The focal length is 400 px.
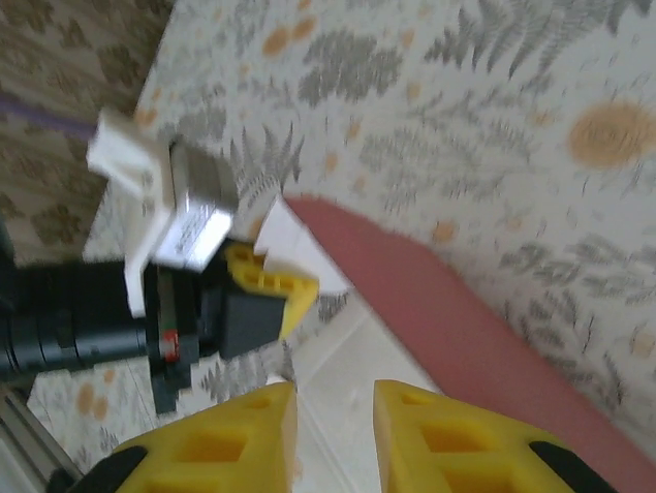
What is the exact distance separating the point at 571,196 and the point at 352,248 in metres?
0.170

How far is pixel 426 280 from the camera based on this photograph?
21.4cm

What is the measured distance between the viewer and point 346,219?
0.206 meters

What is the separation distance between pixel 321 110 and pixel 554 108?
21.0cm

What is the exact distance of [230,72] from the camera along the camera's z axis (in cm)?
51.0

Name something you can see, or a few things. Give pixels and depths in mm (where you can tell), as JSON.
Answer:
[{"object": "pink wall", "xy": [461, 328]}, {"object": "whitish inner panel", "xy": [347, 344], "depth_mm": 319}]

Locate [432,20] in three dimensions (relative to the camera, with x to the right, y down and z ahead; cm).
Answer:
(9.3, -20.1, 35.4)

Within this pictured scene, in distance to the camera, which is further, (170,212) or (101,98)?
(101,98)

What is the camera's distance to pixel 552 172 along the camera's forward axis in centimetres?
26.7

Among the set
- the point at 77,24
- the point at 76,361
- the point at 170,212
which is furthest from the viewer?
the point at 77,24

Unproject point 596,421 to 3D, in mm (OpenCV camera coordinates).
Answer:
(140, 91, 206)

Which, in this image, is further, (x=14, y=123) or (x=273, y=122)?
(x=14, y=123)

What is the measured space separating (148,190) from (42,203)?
585mm

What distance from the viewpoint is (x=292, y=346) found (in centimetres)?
34.9

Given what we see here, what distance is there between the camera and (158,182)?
0.161 m

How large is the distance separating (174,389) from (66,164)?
59.2 centimetres

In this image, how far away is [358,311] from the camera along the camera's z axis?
0.321 m

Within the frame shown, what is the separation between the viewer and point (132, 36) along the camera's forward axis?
0.678m
